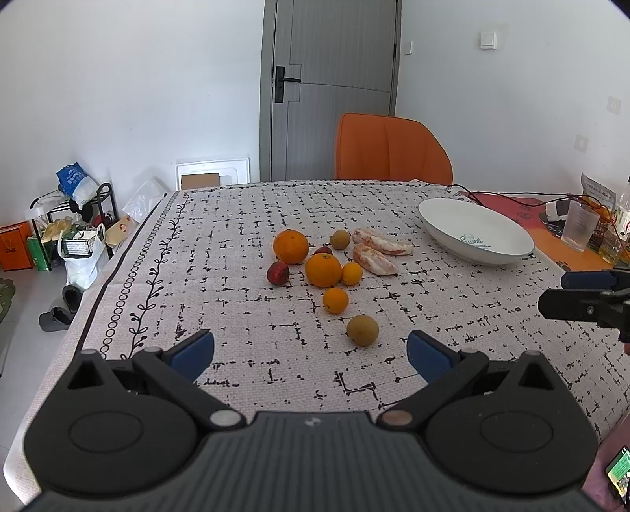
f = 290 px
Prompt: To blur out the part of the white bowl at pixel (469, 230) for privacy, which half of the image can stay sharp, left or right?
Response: left

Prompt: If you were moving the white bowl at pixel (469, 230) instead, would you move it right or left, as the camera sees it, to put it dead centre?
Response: left

